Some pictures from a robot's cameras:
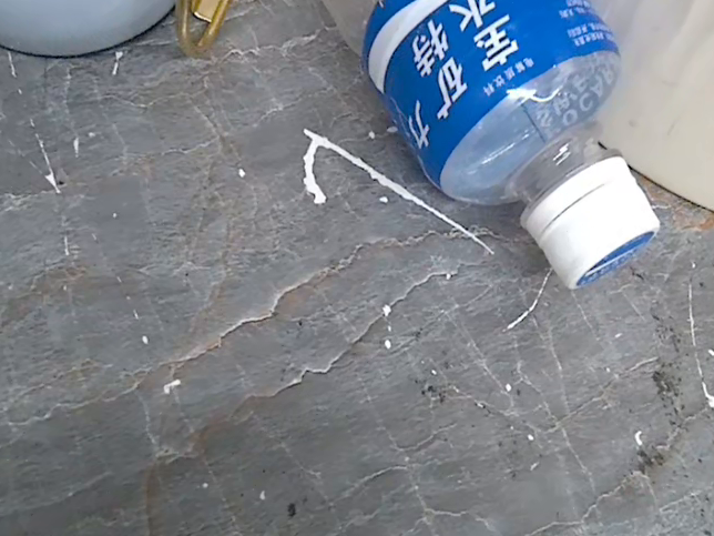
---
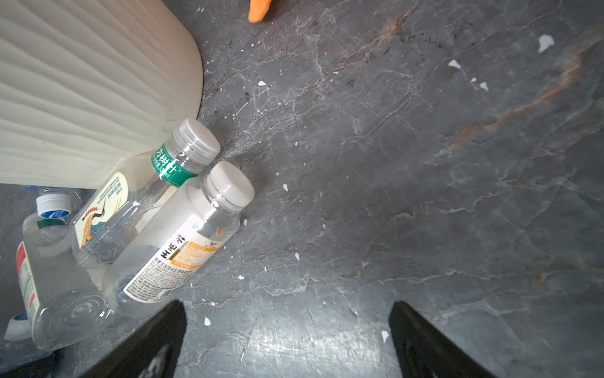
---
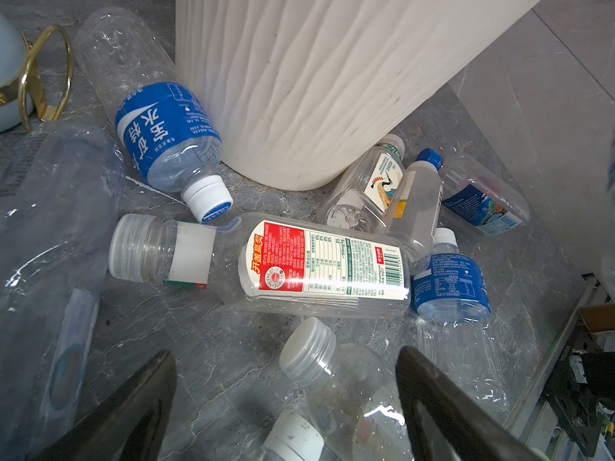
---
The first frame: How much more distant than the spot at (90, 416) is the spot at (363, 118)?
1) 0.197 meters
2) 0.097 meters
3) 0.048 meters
3
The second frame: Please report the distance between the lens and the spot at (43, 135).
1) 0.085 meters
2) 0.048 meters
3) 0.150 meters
3
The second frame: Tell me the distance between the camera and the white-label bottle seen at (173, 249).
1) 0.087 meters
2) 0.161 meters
2
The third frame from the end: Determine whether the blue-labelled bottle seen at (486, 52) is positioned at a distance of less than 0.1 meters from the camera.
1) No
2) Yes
1
